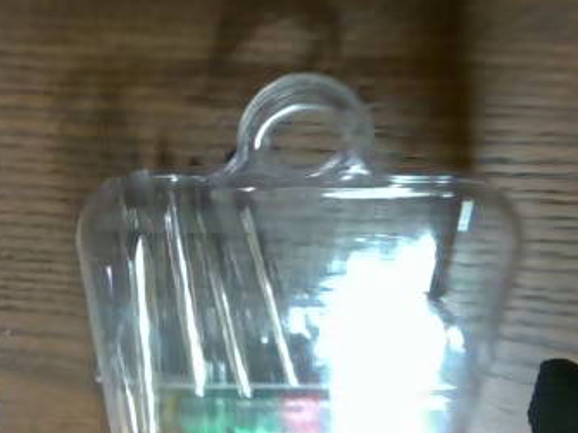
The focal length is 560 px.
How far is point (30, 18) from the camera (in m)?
0.089
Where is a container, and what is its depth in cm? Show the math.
Location: (295, 287)
Opposite edges: (85, 284), (508, 284)
Size in the image = 508 - 85 = 423 px
Actual size ≈ 8.8 cm
Distance = focal length × actual size / size in the image = 560 × 8.8 / 423 = 11.7 cm
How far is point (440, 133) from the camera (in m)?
0.100
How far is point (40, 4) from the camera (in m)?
0.088
